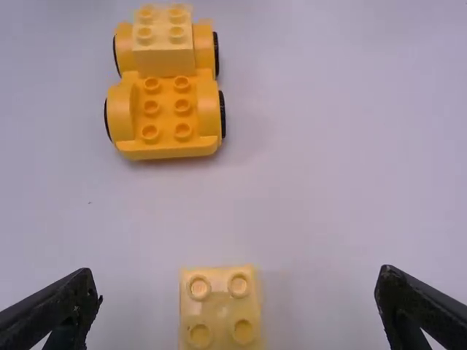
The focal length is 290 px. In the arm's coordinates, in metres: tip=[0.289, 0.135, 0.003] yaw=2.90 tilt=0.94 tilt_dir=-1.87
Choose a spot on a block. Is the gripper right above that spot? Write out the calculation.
Block: at (220, 297)
Where the gripper would land: (233, 290)
Gap right in the picture ≈ -0.006 m
Gap up in the picture ≈ -0.002 m
Picture right, in the arm's axes = (cos(yaw), sin(yaw)) = (cos(2.90), sin(2.90)) = (-0.971, 0.239)
Picture up, in the arm's axes = (-sin(yaw), cos(yaw)) = (-0.239, -0.971)
Move = gap right · picture right + gap up · picture up = -0.006 · (-0.971, 0.239) + (-0.002) · (-0.239, -0.971) = (0.006, 0.001) m
Target = tip + move = (0.289, 0.135) + (0.006, 0.001) = (0.295, 0.136) m
Length of the move = √(0.006² + 0.001²) = 0.006 m
Lined up (within 0.02 m)? 0.006 < 0.02, so yes
